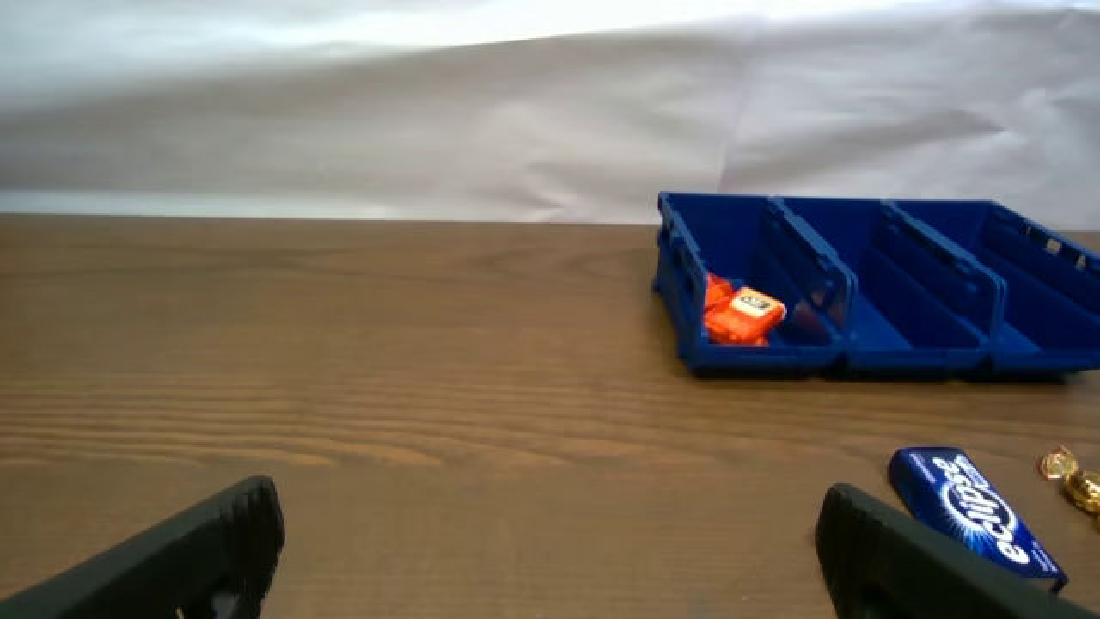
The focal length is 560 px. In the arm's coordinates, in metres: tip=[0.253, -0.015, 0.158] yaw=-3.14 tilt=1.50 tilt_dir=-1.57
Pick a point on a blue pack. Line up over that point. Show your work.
Blue pack: at (953, 499)
Where the gripper would land: below the picture
Offset right in the picture ~ 0.206 m
Offset up in the picture ~ 0.140 m
Picture right, in the arm's axes = (cos(yaw), sin(yaw)) = (cos(-3.14), sin(-3.14)) = (-1.000, -0.002)
Picture up, in the arm's axes = (-sin(yaw), cos(yaw)) = (0.002, -1.000)
Move = offset right * picture right + offset up * picture up = 0.206 * (-1.000, -0.002) + 0.140 * (0.002, -1.000) = (-0.206, -0.140) m
Target = tip + move = (0.253, -0.015) + (-0.206, -0.140) = (0.047, -0.155) m
Length of the move = sqrt((-0.206)**2 + (-0.140)**2) = 0.249 m
Already lined up (within 0.02 m)? 0.249 >= 0.02, so no
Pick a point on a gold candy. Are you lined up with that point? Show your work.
Gold candy: at (1059, 463)
Where the gripper would land: below the picture
Offset right in the picture ~ 0.303 m
Offset up in the picture ~ 0.191 m
Picture right, in the arm's axes = (cos(yaw), sin(yaw)) = (cos(-3.14), sin(-3.14)) = (-1.000, -0.002)
Picture up, in the arm's axes = (-sin(yaw), cos(yaw)) = (0.002, -1.000)
Move = offset right * picture right + offset up * picture up = 0.303 * (-1.000, -0.002) + 0.191 * (0.002, -1.000) = (-0.303, -0.192) m
Target = tip + move = (0.253, -0.015) + (-0.303, -0.192) = (-0.050, -0.207) m
Length of the move = sqrt((-0.303)**2 + (-0.192)**2) = 0.359 m
Lined up (within 0.02 m)? 0.359 >= 0.02, so no
